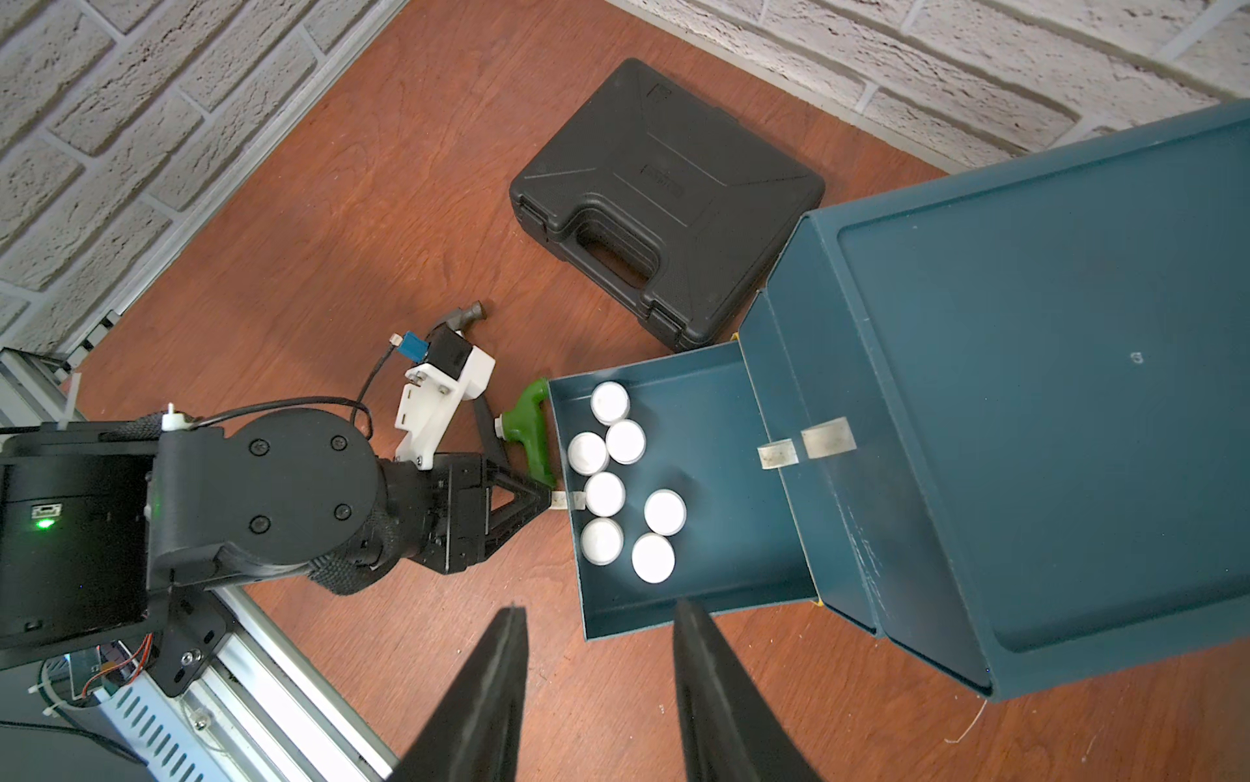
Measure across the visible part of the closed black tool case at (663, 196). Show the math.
Physical span ≈ 19.8 cm
Edges: (597, 286), (726, 111)
Span in the image = √((726 − 597)² + (286 − 111)²) = 217 px
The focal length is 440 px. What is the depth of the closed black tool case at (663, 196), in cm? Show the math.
Distance from the camera = focal length × physical span ÷ span in the image = 440 × 19.8 ÷ 217 = 40.1 cm
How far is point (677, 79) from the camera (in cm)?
49.7
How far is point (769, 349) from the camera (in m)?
0.278
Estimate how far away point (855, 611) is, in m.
0.242
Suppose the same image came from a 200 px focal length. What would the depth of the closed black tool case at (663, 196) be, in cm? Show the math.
Distance from the camera = focal length × physical span ÷ span in the image = 200 × 19.8 ÷ 217 = 18.2 cm
